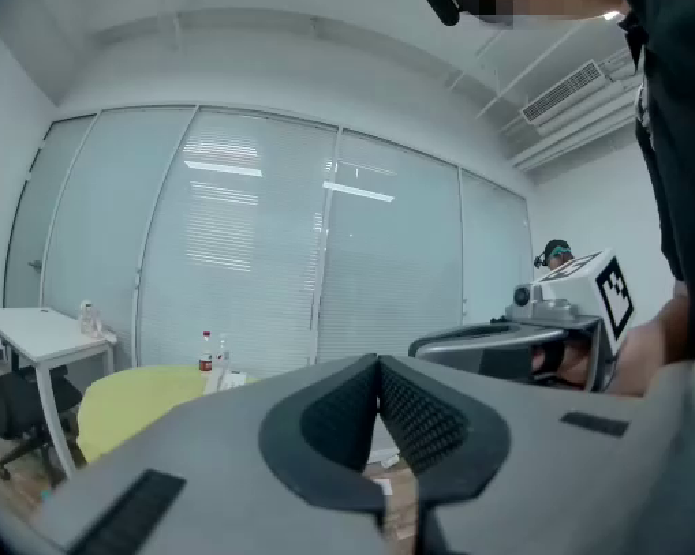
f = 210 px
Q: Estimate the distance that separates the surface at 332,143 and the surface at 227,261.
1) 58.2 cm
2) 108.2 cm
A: 2
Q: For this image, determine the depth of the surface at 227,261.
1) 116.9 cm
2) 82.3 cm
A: 1
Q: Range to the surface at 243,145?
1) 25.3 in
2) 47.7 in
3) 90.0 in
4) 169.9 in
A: 2
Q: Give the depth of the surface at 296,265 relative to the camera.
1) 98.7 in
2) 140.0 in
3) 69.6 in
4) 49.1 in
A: 4
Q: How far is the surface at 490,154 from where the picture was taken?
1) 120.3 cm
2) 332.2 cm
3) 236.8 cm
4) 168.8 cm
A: 4
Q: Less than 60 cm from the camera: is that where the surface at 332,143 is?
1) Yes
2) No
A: 2
